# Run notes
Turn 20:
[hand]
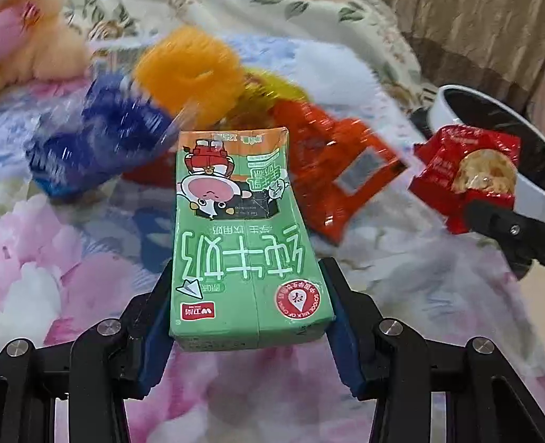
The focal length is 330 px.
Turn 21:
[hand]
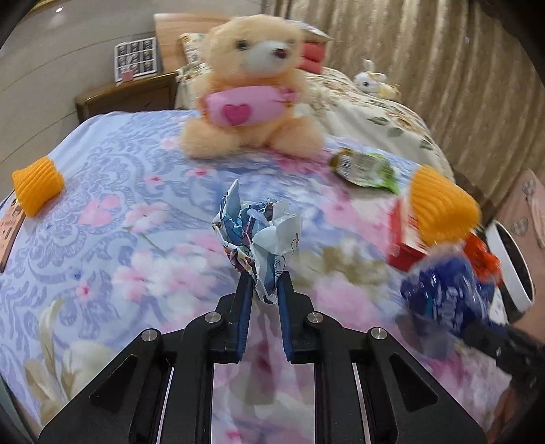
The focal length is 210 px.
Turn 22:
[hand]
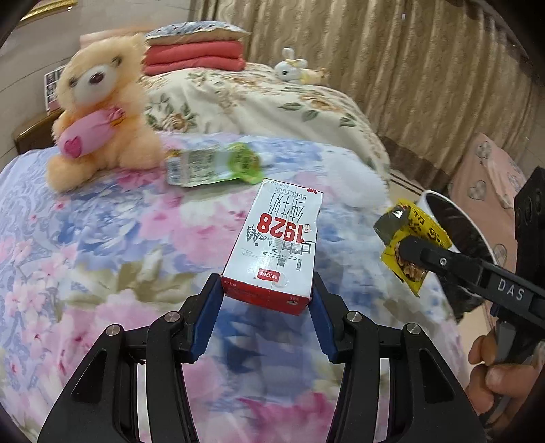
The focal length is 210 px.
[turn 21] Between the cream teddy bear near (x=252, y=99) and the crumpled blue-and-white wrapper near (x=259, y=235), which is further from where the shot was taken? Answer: cream teddy bear
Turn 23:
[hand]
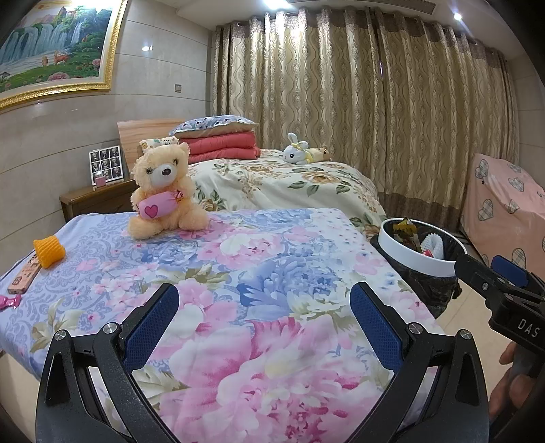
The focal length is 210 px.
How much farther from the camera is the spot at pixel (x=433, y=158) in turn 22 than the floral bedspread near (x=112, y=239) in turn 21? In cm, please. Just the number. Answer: 122.0
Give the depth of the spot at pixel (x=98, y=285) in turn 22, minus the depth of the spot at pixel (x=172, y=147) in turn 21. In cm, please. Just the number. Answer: -13.2
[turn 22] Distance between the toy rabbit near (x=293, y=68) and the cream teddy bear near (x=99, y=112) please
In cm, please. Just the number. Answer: 100.0
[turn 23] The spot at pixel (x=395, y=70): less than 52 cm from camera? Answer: No
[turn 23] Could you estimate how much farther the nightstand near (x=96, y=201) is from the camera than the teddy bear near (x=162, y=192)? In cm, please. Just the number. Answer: 54.9
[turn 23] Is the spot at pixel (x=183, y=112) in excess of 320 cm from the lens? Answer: No
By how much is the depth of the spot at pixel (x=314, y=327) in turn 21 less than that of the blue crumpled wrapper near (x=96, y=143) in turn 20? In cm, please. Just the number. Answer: 5.3
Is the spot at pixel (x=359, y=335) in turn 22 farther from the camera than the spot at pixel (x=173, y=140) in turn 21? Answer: No
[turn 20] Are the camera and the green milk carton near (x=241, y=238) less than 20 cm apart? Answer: Yes
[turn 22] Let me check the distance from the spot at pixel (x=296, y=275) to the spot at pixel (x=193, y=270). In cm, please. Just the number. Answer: 9.0
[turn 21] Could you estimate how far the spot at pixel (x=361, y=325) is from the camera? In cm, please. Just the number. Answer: 12.9
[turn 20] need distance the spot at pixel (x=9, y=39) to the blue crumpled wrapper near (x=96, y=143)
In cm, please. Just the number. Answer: 22.2
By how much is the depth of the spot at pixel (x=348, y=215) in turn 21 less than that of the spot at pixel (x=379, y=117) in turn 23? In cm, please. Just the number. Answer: 126.5
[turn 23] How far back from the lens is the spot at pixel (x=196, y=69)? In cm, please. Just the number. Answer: 181.7
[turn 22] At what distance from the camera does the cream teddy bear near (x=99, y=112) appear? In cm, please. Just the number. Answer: 16.2
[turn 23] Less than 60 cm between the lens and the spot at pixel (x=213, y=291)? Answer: Yes
